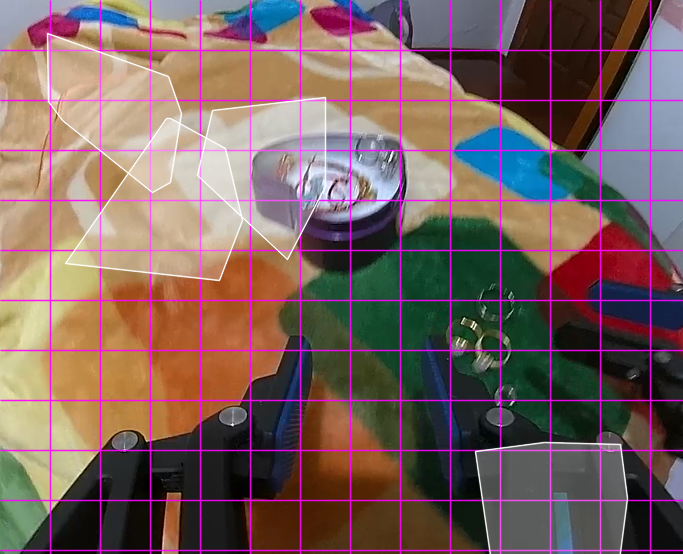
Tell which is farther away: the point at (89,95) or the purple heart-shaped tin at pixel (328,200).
The point at (89,95).

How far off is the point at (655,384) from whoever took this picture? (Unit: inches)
3.5 inches.

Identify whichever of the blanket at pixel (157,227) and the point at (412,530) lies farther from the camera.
The blanket at pixel (157,227).

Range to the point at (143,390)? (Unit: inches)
4.9 inches.

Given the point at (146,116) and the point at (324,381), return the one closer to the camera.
The point at (324,381).

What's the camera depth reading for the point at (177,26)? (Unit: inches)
22.3 inches.

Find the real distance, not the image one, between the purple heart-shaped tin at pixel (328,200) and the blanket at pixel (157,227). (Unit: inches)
4.4 inches.

